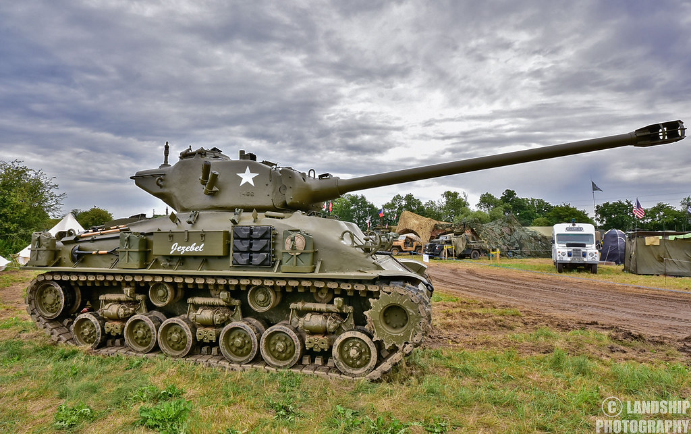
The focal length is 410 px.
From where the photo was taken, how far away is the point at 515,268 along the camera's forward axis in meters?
26.4

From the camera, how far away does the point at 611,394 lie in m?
5.92

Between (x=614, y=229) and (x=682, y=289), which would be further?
(x=614, y=229)

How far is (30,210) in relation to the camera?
26.8 m

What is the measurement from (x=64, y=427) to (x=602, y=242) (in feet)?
116

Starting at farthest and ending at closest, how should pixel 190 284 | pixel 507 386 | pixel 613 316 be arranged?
pixel 613 316 → pixel 190 284 → pixel 507 386

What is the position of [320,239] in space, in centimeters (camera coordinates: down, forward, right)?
(38, 692, -42)

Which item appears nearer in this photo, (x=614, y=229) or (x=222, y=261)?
(x=222, y=261)

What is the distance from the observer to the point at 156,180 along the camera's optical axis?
887 centimetres

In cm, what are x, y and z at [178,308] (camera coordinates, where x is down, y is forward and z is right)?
(183, 824, -333)

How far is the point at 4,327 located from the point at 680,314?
60.4 ft

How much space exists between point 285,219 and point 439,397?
383 cm

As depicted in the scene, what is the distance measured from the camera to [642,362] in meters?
7.54

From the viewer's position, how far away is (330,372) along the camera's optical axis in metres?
6.66

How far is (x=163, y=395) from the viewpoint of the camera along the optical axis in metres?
5.76

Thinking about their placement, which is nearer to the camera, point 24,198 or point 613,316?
point 613,316

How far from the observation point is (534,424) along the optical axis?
4988 millimetres

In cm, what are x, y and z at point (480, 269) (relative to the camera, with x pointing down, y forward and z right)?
(328, 2580, 843)

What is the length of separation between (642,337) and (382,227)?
685cm

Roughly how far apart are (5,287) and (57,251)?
1320 centimetres

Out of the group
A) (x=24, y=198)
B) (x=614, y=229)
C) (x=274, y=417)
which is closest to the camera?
(x=274, y=417)

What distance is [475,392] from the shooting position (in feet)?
19.4

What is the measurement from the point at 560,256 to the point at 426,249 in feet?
48.2
